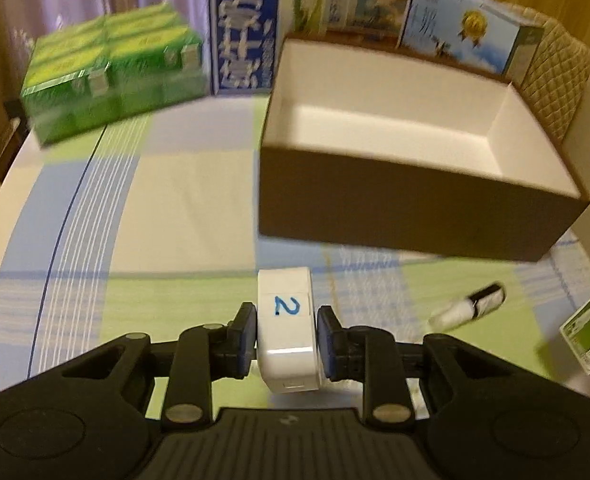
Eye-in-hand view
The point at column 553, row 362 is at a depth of 11 in.
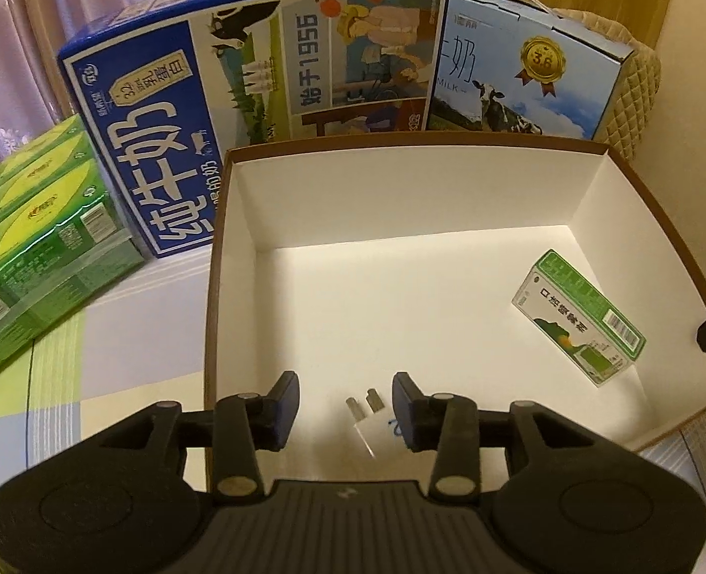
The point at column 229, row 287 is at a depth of 8 in.
